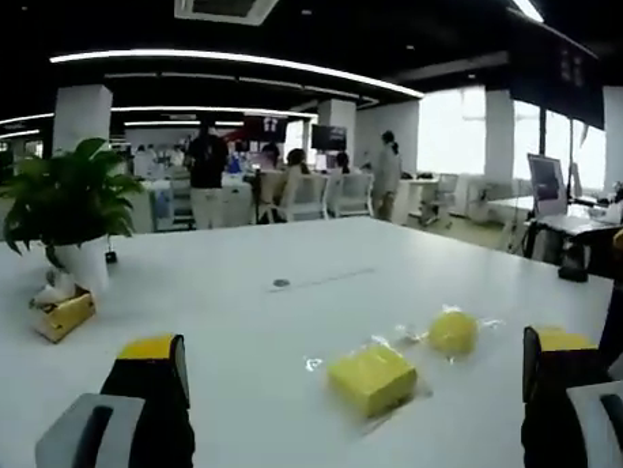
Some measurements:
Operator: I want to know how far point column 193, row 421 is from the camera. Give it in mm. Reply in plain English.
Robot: Relative to the camera, point column 193, row 421 sits at a depth of 258 mm.
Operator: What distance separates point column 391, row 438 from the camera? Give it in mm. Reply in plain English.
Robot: Relative to the camera, point column 391, row 438 sits at a depth of 241 mm.
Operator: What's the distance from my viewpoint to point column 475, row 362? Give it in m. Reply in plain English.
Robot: Point column 475, row 362 appears at a camera distance of 0.342 m.
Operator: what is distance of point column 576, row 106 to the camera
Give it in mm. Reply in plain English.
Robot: From the lens, point column 576, row 106 is about 645 mm away.
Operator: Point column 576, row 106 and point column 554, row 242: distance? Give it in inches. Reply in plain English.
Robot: Point column 576, row 106 and point column 554, row 242 are 65.2 in apart.
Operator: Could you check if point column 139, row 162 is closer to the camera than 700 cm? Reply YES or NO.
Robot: YES
